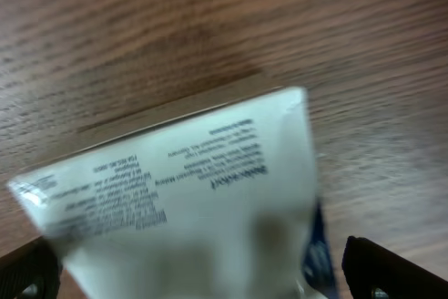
Q: How far does the white packet at (173, 211) sit from the gripper fingertips, in centimetres? Round it.
A: 2 cm
